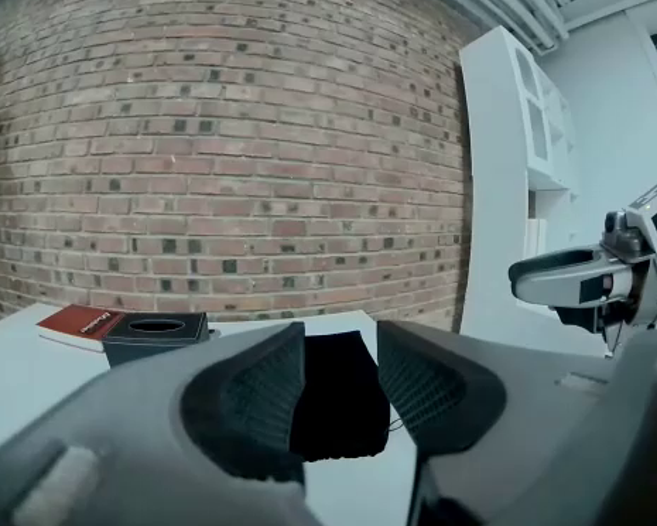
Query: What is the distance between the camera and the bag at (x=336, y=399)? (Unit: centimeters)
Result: 36.6 centimeters
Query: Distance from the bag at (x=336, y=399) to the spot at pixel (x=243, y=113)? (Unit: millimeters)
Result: 740 millimeters
